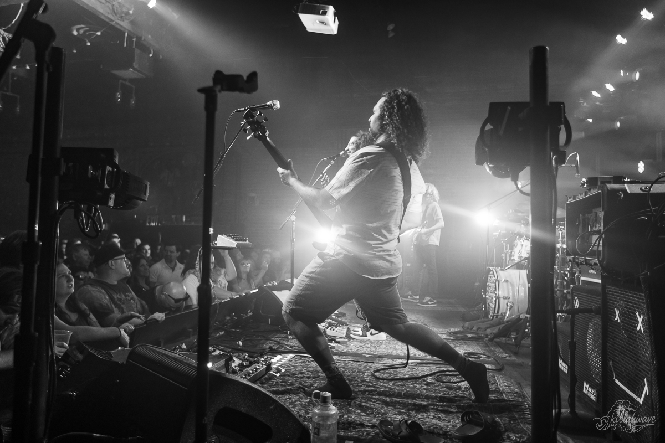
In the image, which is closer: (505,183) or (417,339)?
(417,339)

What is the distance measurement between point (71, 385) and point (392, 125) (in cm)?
217

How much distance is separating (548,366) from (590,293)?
4.40ft

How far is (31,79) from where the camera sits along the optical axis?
880cm

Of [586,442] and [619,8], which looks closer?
[586,442]

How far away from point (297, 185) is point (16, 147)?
474 inches

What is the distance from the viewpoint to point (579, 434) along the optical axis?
223cm

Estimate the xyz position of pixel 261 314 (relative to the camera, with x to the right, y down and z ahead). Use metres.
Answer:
(-0.90, 1.18, 5.23)

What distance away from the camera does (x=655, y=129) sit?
6.76 metres

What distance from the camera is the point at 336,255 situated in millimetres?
2455

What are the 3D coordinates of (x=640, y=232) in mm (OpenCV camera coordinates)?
(1447, 53, 1951)

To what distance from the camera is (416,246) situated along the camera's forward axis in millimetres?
7590

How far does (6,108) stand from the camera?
1043 cm

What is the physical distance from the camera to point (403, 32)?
698 cm

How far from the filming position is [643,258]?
183 cm

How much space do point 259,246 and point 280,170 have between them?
6650mm

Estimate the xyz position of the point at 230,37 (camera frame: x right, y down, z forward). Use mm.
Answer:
(-1771, -3200, 7230)

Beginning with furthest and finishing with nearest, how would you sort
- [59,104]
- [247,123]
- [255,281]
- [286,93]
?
[286,93]
[255,281]
[247,123]
[59,104]

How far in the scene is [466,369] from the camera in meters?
2.44

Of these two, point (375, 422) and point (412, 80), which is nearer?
point (375, 422)

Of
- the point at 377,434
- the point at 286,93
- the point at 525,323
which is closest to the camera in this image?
the point at 377,434

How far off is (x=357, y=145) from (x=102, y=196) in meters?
1.92

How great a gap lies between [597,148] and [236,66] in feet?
23.9
